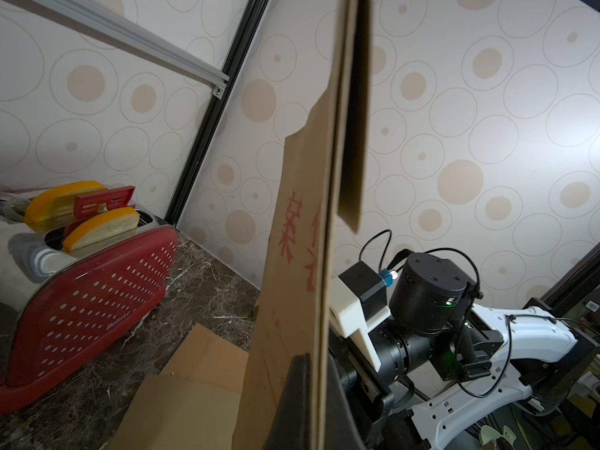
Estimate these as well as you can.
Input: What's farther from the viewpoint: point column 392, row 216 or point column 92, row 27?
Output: Point column 392, row 216.
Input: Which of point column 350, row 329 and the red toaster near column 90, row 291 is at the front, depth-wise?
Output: Point column 350, row 329.
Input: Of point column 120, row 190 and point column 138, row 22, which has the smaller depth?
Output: Point column 120, row 190.
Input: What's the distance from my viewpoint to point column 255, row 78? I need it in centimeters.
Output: About 70.2 centimetres.
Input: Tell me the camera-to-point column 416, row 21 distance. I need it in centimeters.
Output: About 57.9 centimetres.
